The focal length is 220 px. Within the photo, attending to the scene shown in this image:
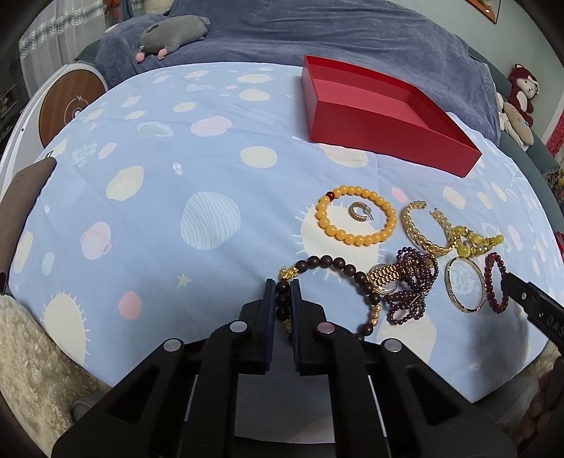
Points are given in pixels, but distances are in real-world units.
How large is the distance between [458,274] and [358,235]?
0.11m

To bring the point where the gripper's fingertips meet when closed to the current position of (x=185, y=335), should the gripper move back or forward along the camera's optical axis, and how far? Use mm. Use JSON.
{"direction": "back", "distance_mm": 26}

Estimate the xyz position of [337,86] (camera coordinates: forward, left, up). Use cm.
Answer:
(32.8, -10.1, 26.3)

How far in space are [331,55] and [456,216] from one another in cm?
89.3

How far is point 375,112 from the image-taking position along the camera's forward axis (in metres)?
0.17

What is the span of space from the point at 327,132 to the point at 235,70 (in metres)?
0.31

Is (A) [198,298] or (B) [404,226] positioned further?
(B) [404,226]

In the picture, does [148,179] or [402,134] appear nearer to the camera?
[148,179]

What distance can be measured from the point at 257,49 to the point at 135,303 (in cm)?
99.3

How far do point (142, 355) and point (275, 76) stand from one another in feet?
1.44

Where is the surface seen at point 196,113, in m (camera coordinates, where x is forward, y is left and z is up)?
(0.233, 0.109, 0.148)

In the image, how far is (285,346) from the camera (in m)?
0.11

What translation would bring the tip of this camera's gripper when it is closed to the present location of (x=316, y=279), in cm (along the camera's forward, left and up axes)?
(0.1, -2.2, 0.3)

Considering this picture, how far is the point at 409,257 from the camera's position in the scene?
0.455ft

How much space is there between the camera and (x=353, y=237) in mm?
147

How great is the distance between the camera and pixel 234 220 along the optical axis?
0.15 meters

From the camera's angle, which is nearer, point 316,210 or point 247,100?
point 316,210

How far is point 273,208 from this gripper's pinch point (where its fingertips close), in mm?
58

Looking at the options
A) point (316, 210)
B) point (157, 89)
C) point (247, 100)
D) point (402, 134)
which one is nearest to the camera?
point (316, 210)

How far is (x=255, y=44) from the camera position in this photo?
0.73m

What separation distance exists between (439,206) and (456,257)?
60 mm

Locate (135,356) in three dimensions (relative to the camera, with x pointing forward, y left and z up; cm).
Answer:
(9.1, 8.8, -7.6)

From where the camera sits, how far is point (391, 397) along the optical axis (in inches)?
1.74

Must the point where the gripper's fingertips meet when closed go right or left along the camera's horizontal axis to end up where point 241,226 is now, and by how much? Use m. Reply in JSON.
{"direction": "left", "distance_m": 0.028}

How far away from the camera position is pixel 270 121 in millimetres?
228

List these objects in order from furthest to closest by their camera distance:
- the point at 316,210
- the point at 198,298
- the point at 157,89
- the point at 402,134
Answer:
the point at 157,89
the point at 402,134
the point at 316,210
the point at 198,298

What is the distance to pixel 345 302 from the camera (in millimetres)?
125
